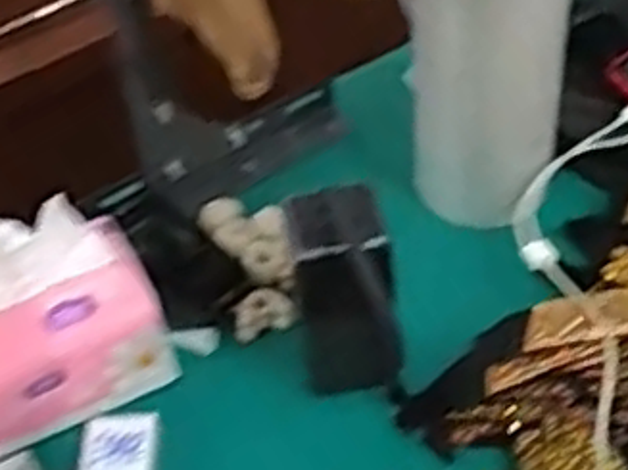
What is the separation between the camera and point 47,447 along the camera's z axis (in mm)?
653

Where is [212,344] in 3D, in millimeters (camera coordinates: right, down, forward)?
(-64, 69, 702)

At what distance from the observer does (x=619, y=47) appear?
749 mm

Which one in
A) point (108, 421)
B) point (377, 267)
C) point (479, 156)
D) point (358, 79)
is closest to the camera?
point (377, 267)

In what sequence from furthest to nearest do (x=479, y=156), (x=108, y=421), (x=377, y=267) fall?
1. (x=479, y=156)
2. (x=108, y=421)
3. (x=377, y=267)

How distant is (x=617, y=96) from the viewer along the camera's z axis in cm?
74.8

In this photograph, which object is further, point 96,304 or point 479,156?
point 479,156

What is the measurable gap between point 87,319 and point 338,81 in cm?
32.6

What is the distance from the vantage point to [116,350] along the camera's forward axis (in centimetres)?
63.4

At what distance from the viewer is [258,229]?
0.731 meters

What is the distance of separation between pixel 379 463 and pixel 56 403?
7.45 inches

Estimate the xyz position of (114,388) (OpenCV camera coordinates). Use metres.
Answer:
(-0.117, 0.090, 0.655)

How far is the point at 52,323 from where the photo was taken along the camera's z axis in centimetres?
62.4

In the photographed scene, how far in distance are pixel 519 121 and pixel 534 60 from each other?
4.3 cm

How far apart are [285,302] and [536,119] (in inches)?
7.75

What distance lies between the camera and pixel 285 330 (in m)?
0.701

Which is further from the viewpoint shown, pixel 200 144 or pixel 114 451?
pixel 200 144

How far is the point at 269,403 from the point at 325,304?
0.318 ft

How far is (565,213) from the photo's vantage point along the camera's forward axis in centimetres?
74.3

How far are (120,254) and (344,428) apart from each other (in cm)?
16.7

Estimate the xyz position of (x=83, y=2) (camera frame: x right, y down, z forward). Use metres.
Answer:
(-0.198, -0.200, 0.969)

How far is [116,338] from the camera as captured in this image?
2.067ft
